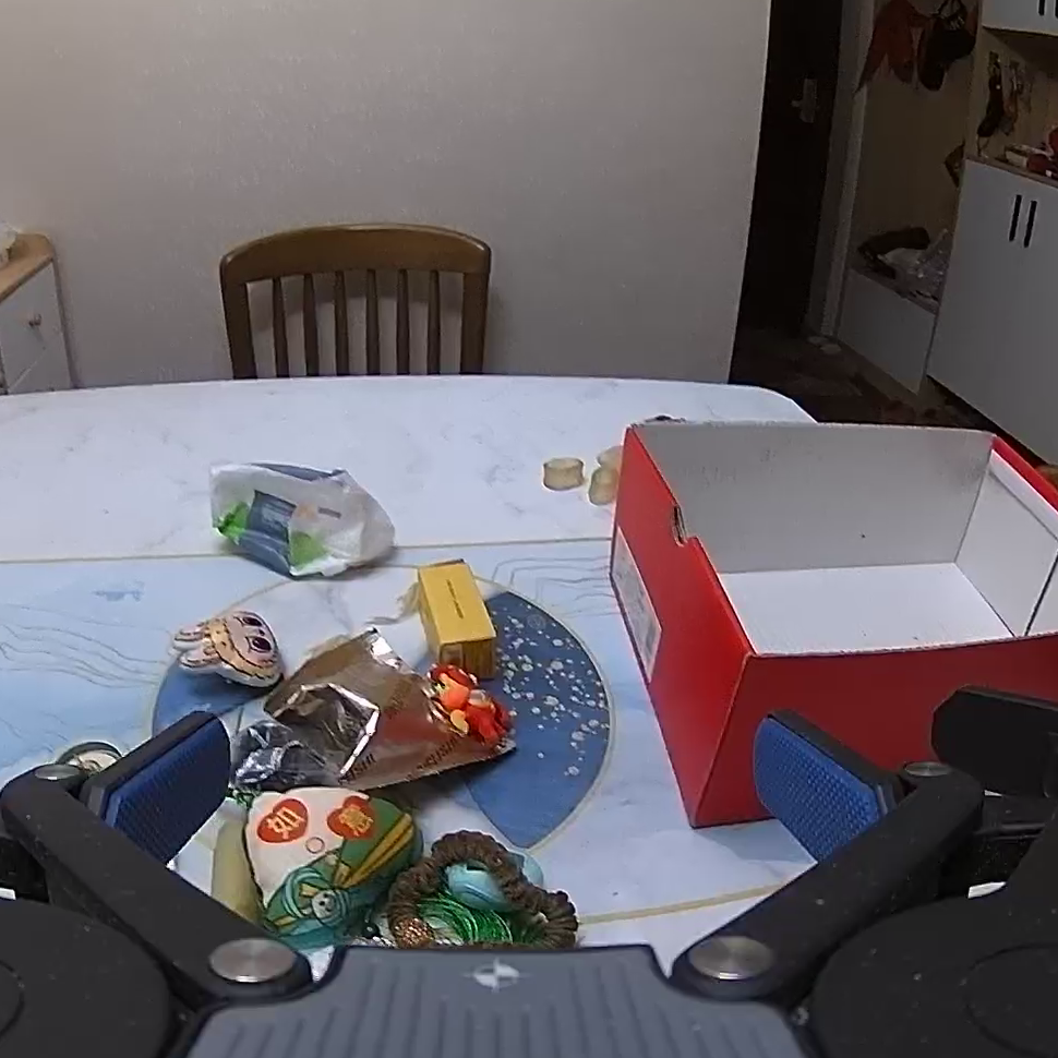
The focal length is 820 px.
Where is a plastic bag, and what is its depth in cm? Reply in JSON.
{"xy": [286, 518], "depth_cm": 51.2}
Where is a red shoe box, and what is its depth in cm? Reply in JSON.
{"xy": [843, 577], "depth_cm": 53.8}
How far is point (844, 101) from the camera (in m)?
2.749
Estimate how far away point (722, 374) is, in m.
1.627
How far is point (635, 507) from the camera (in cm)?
46.0
